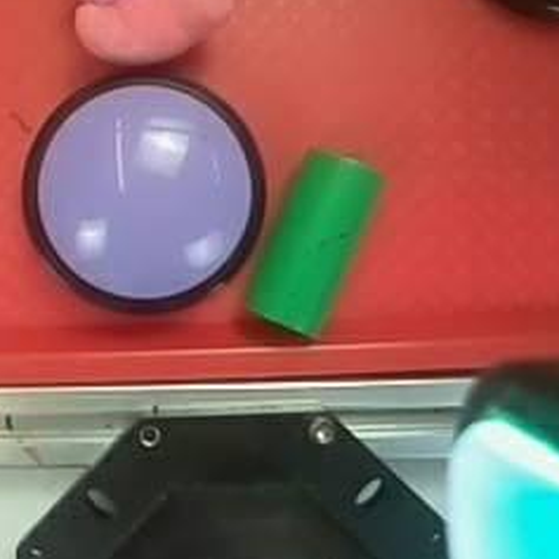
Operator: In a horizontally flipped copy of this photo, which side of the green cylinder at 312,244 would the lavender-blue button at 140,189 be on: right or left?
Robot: right
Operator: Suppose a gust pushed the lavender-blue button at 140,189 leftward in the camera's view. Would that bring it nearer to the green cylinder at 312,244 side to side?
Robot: no
